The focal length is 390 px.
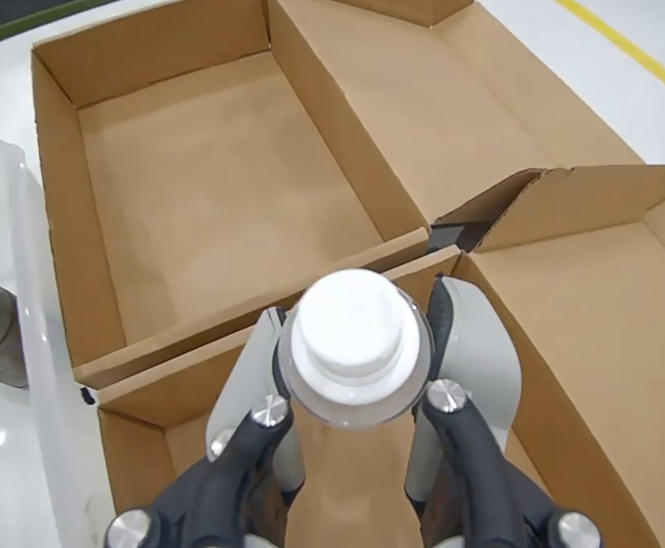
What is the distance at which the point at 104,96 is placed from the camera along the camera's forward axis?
411 millimetres

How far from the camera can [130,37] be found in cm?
38.1

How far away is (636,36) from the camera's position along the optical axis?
1.576m

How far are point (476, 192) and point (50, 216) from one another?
27.6 centimetres

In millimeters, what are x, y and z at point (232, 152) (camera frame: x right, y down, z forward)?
(-90, -108, 368)

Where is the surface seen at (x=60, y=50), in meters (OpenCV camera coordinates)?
(-0.240, -0.196, 0.367)

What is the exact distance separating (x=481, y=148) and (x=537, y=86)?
16.1cm

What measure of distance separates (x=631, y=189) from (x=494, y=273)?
0.145 m

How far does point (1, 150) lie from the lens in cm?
24.9

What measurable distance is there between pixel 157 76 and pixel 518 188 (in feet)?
1.229

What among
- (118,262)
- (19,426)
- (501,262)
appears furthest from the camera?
(118,262)

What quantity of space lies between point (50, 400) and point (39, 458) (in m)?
0.124

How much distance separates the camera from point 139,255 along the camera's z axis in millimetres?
320

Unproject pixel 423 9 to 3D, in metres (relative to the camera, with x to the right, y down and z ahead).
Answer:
(0.103, -0.307, 0.459)

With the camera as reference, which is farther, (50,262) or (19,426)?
(19,426)

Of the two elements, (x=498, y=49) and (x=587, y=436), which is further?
(x=498, y=49)

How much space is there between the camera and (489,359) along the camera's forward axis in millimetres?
96

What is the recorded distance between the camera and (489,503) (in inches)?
2.44

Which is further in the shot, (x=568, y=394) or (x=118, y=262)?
(x=118, y=262)

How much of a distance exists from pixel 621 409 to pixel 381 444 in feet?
0.454

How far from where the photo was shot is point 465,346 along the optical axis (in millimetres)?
97

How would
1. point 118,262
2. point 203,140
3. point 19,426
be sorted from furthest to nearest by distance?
point 203,140 > point 118,262 > point 19,426

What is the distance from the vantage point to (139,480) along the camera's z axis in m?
0.199
